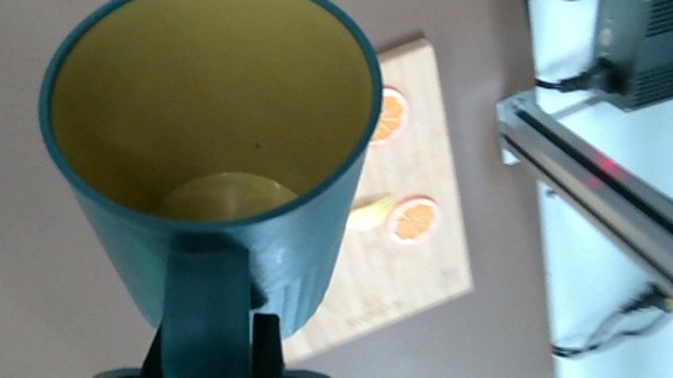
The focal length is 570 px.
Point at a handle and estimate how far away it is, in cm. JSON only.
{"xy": [207, 307], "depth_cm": 11.6}
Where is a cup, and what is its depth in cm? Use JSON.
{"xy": [210, 102], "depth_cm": 18.3}
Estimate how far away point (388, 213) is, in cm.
58.9
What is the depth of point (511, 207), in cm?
64.6
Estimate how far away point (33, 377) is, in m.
0.618
